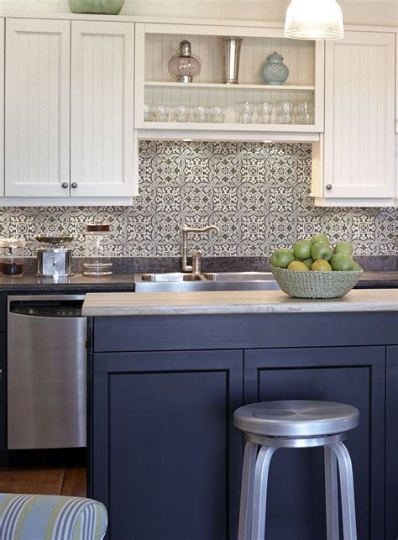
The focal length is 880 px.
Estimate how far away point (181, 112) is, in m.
4.891
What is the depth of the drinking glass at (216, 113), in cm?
491.4
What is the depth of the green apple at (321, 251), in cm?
318.8
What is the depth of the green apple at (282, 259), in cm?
323.8
